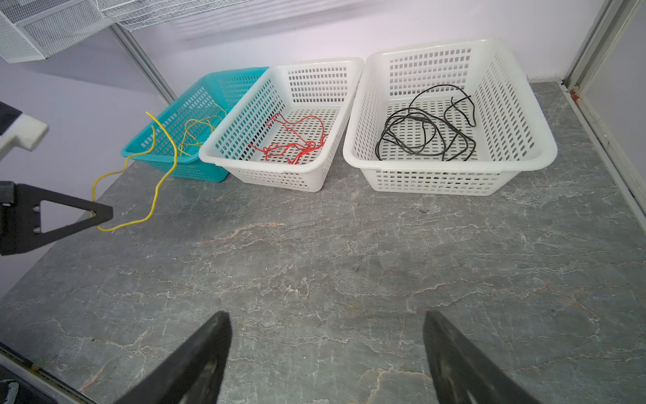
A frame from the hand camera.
Query: Depth comparison between the point at x=160, y=379 and the tabletop at x=349, y=263: which is farther?
Result: That's the tabletop at x=349, y=263.
Query: Depth comparison between the point at x=544, y=201 and the point at x=174, y=306: which is farther?
Result: That's the point at x=174, y=306.
Query: Depth comparison between the point at x=84, y=341 and the point at x=546, y=356: which is farther?
Result: That's the point at x=84, y=341.
Query: Depth comparison between the point at x=273, y=175 and the point at x=548, y=274: which is farther?
Result: That's the point at x=273, y=175.
Query: I'd like to know the distance between the point at x=84, y=341 and the tabletop at x=349, y=263. [millimeters] Roughly is fine.
Result: 461 mm or so.
